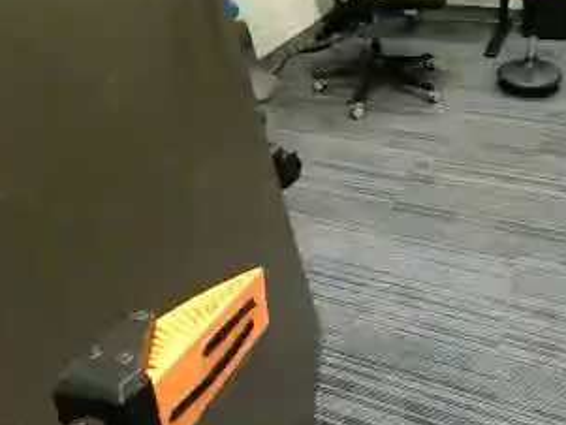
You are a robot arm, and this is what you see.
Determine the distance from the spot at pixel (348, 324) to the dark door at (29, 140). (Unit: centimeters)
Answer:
approx. 101.9 cm
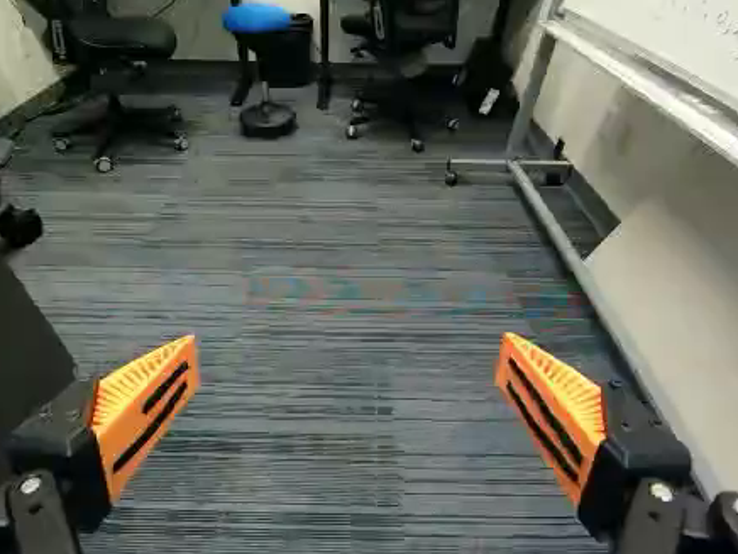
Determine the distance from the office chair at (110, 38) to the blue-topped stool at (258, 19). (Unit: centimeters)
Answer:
approx. 63.1 cm
